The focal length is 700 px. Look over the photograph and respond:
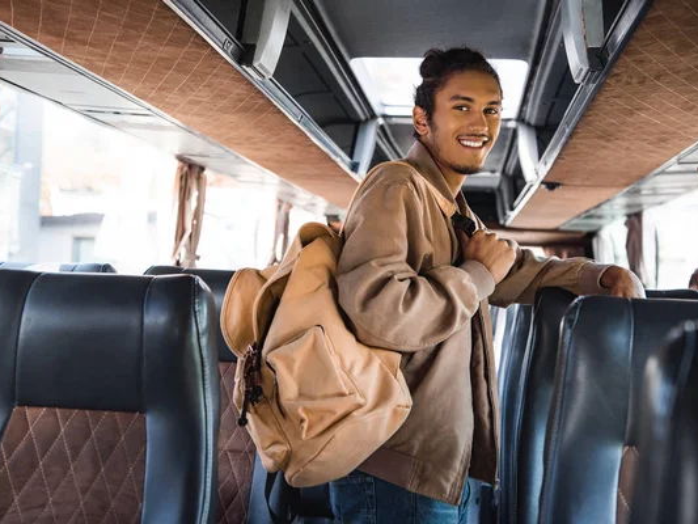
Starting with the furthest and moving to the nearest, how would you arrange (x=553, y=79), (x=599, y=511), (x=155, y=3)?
(x=553, y=79)
(x=155, y=3)
(x=599, y=511)

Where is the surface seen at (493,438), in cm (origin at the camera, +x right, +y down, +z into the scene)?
(37, 45, 182)

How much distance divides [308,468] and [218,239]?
9.76 metres

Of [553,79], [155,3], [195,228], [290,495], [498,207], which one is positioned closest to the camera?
[290,495]

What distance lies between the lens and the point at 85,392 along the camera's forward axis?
6.24ft

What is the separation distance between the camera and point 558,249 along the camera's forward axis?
1836 cm

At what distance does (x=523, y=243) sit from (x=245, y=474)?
17.0 m

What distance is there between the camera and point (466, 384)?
179 centimetres

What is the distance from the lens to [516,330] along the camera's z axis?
3.07 m

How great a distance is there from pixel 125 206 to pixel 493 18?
4.92 meters

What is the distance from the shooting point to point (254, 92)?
18.5ft

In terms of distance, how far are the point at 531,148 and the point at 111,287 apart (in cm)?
922

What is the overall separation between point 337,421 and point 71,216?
29.0ft

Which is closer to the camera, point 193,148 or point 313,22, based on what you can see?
point 313,22

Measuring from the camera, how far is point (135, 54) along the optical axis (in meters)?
4.64

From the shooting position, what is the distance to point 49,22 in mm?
4011

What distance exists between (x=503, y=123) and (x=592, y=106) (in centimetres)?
560

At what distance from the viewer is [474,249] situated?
6.05 ft

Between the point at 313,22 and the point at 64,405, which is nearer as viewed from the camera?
the point at 64,405

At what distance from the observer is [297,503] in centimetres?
240

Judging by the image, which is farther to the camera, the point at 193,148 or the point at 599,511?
the point at 193,148

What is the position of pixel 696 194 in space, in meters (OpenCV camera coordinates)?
(5.01, -0.97, 10.23)

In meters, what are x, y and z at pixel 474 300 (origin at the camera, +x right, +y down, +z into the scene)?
(0.30, 0.09, 1.68)
